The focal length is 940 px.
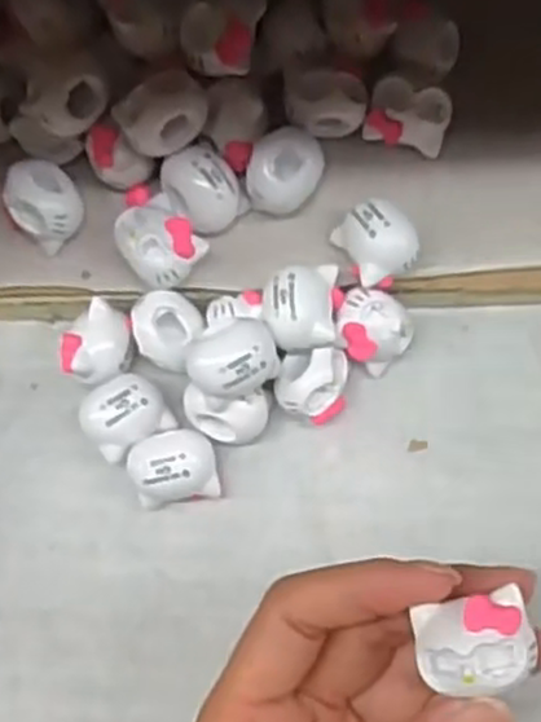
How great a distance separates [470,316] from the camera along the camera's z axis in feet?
0.985

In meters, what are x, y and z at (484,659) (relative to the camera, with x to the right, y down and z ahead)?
(0.044, 0.061, 0.183)

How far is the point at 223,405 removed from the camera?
0.278 m

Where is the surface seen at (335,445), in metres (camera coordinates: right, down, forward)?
(0.020, 0.026, 0.289)

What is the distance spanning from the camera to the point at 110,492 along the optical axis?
0.294m

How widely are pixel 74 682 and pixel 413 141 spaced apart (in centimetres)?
19.5

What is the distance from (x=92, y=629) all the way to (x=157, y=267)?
0.110 metres

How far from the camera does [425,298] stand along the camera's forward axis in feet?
0.955

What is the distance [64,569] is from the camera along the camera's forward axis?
0.946 feet

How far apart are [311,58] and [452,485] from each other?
137 millimetres

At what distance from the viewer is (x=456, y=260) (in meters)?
0.291

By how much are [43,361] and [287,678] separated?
0.148m

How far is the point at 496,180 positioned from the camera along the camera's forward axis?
30.0cm

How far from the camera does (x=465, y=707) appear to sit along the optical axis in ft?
0.601

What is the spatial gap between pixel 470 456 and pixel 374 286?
6.0 cm

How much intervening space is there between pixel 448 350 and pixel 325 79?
8.8 centimetres

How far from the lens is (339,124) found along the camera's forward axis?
0.972ft

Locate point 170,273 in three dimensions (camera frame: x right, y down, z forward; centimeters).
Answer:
(-2.9, -2.5, 28.3)
